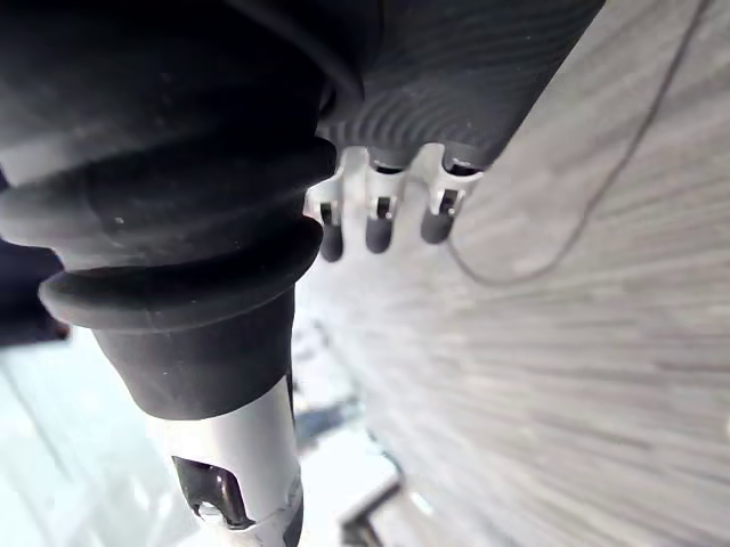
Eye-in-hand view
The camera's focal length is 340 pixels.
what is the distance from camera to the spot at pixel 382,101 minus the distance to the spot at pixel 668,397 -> Roughly -68.2 centimeters.
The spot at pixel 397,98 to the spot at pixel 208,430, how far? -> Roughly 7.8 centimeters.
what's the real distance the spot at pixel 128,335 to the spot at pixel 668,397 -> Roughly 103.5 centimeters.
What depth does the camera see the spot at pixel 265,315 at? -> Roughly 6.1 centimeters.
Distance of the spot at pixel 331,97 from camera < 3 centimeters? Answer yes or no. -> No.
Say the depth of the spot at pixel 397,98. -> Roughly 7.4 centimeters.
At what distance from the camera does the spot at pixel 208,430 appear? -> Roughly 6.7 centimeters.
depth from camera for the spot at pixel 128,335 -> Roughly 5.6 centimeters.
